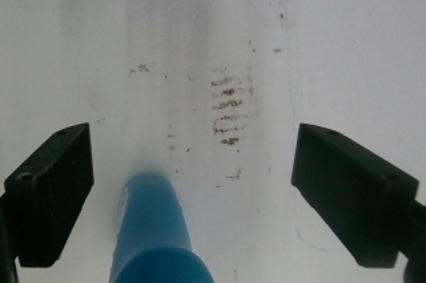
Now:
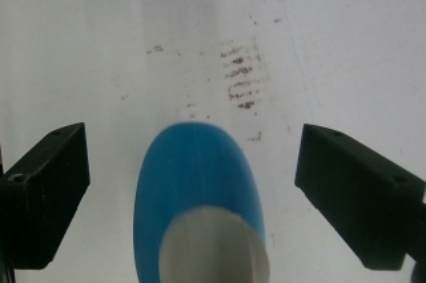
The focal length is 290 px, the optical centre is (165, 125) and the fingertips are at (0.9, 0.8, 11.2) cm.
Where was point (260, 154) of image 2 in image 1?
[236, 193]
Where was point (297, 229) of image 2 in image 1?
[260, 265]
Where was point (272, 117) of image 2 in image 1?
[254, 156]
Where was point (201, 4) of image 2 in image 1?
[197, 21]
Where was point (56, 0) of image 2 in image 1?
out of view
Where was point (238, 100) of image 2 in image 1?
[223, 135]
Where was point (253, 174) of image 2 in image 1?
[227, 212]
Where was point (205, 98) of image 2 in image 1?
[188, 130]
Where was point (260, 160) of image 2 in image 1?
[235, 198]
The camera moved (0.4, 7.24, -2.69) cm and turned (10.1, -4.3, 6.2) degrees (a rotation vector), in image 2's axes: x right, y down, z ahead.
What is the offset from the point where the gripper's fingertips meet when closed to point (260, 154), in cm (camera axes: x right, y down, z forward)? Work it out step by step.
Same point in image 1: (236, 193)
Lens distortion: small
With the camera's turn undone = (236, 193) rotated by (-10.1, 4.3, -6.2) degrees = (275, 242)
Shift in y = 242 - 154 = 88 px
Pixels from centre = 242 - 125 = 117 px
Depth = (focal length · move down - pixels from centre · move ahead) / shift = (290 · 7.24 - 117 · (-2.69)) / 88 = (2099.6 - (-314.73)) / 88 = 2414.33 / 88 = 27.4 cm
Right of the camera = (x - centre x) · depth / focal length = (260 - 165) · 27.4 / 290 = 9.0 cm
Down from the camera = (y - centre y) · depth / focal length = (154 - 125) · 27.4 / 290 = 2.7 cm
From the fingertips = (right, down, depth) - fingertips = (9.0, 2.7, 27.4) - (0.9, 0.8, 11.2) = (8.1, 1.9, 16.2) cm
Would the fingertips close on that exact spot? no
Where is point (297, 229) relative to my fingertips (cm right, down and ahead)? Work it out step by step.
Same point in image 1: (260, 265)
Lens distortion: small
With the camera's turn undone = (260, 265) rotated by (-10.1, 4.3, -6.2) degrees = (317, 326)
Shift in y = 326 - 229 = 97 px
Pixels from centre = 326 - 125 = 201 px
Depth = (focal length · move down - pixels from centre · move ahead) / shift = (290 · 7.24 - 201 · (-2.69)) / 97 = (2099.6 - (-540.69)) / 97 = 2640.29 / 97 = 27.2 cm
Right of the camera = (x - centre x) · depth / focal length = (297 - 165) · 27.2 / 290 = 12.4 cm
Down from the camera = (y - centre y) · depth / focal length = (229 - 125) · 27.2 / 290 = 9.8 cm
From the fingertips = (right, down, depth) - fingertips = (12.4, 9.8, 27.2) - (0.9, 0.8, 11.2) = (11.5, 9.0, 16.0) cm
Would the fingertips close on that exact spot? no
